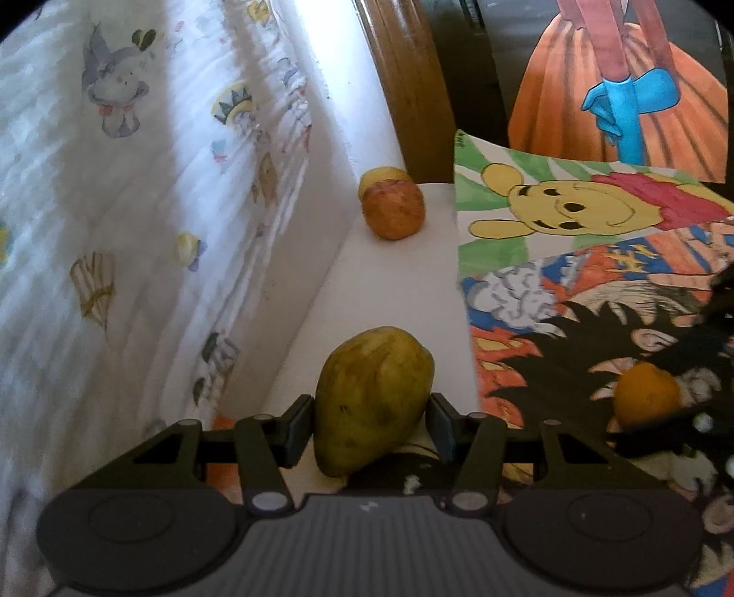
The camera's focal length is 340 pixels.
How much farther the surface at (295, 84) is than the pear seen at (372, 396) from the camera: 3.8 inches.
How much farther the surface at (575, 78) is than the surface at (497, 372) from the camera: 10.4 inches.
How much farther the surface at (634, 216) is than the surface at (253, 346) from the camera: 2.1 inches.
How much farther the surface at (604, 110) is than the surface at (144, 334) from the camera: 13.6 inches.
